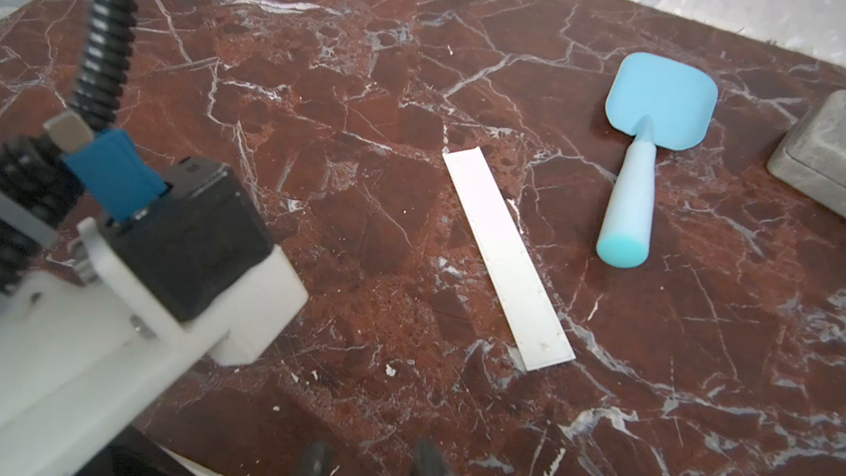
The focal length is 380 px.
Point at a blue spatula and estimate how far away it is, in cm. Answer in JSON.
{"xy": [662, 95], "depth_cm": 29.1}
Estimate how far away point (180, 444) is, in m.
0.196
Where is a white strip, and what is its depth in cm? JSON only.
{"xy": [543, 343], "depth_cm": 21.7}
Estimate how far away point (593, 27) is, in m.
0.355
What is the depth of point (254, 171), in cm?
27.9
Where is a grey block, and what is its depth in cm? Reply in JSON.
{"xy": [814, 161], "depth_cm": 25.0}
